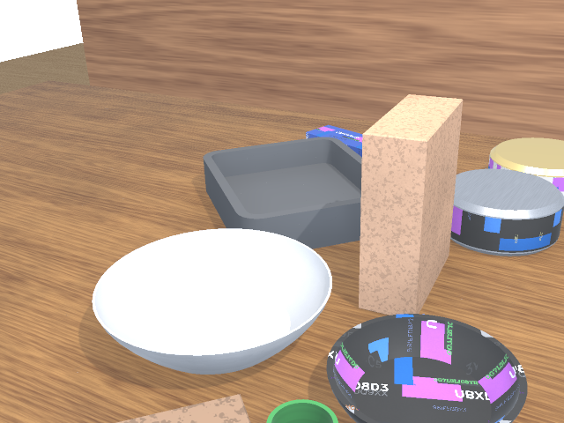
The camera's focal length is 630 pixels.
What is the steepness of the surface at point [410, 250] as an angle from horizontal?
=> 90°
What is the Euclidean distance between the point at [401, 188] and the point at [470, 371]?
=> 10.1 cm
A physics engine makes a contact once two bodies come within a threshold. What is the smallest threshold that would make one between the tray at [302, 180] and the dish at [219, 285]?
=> 1.9 cm
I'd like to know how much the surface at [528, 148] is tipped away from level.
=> 0°
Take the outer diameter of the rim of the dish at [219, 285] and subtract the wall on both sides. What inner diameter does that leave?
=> 13.1 cm
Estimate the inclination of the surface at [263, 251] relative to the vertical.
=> 36°
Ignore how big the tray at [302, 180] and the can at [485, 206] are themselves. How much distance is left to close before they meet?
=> 2.9 cm
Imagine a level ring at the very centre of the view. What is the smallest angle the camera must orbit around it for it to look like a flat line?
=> 25°
